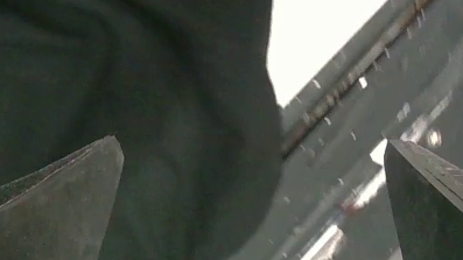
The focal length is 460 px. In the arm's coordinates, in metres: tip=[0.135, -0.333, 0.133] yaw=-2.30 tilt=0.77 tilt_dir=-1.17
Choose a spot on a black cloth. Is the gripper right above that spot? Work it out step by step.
Black cloth: pixel (60, 28)
Where the gripper would land: (184, 92)
Gap right in the picture ≈ -0.060 m
Gap up in the picture ≈ 0.037 m
Picture right, in the arm's axes = (cos(yaw), sin(yaw)) = (cos(-2.30), sin(-2.30)) = (-0.666, -0.746)
Picture up, in the arm's axes = (-sin(yaw), cos(yaw)) = (0.746, -0.666)
Move = gap right × picture right + gap up × picture up = -0.060 × (-0.666, -0.746) + 0.037 × (0.746, -0.666) = (0.068, 0.020) m
Target = tip + move = (0.135, -0.333) + (0.068, 0.020) = (0.203, -0.313) m
Distance to move = √(0.068² + 0.020²) = 0.071 m
Lined up (within 0.02 m)? 0.071 ≥ 0.02, so no
